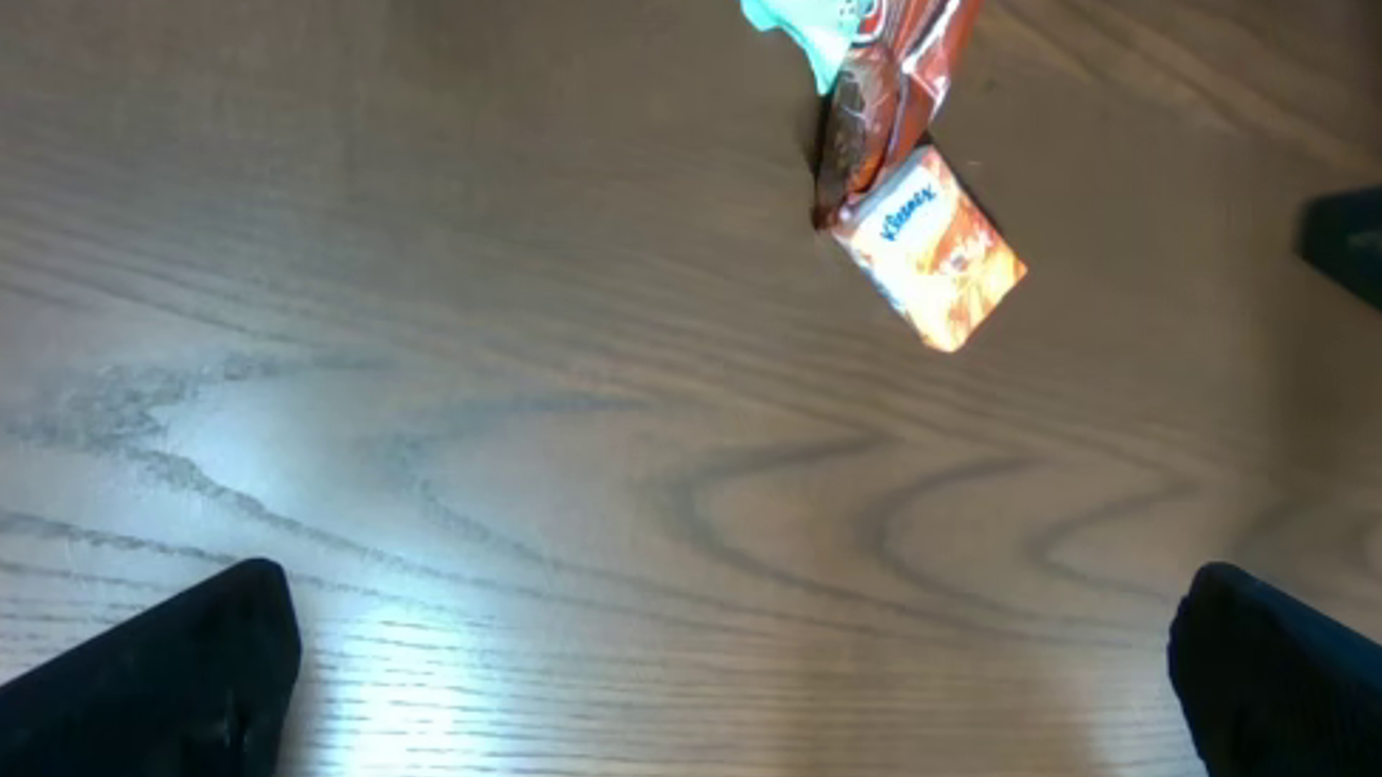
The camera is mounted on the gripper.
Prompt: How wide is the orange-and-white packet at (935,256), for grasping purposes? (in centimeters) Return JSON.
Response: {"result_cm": 5.2}

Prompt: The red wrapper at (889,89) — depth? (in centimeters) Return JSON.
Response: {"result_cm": 36.3}

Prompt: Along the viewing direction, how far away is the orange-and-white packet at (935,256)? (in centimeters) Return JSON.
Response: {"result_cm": 37.5}

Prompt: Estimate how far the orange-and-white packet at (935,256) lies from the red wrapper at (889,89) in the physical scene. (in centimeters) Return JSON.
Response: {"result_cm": 7.0}

